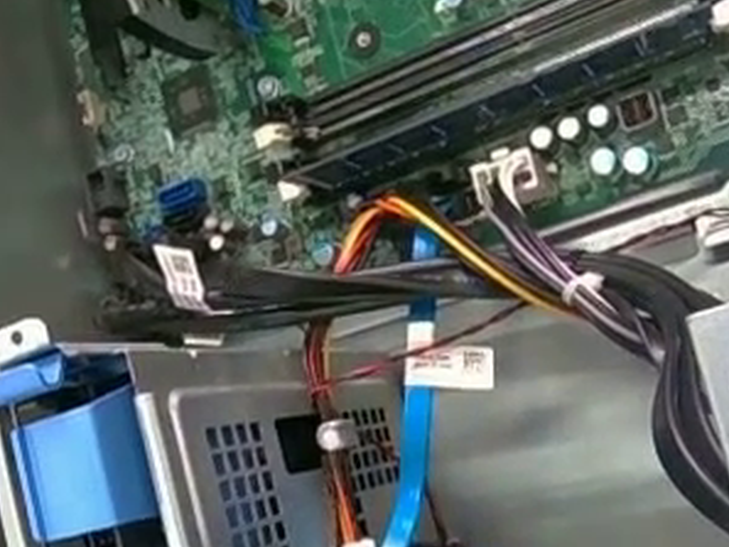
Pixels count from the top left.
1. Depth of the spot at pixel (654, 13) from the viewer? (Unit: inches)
11.4 in
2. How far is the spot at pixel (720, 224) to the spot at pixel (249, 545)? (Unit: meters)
0.168 m
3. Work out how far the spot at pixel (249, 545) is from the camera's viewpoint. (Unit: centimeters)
23.0 cm
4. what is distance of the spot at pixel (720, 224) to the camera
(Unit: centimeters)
29.3 cm
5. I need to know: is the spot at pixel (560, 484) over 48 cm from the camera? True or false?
False
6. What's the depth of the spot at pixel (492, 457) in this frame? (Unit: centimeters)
33.2 cm
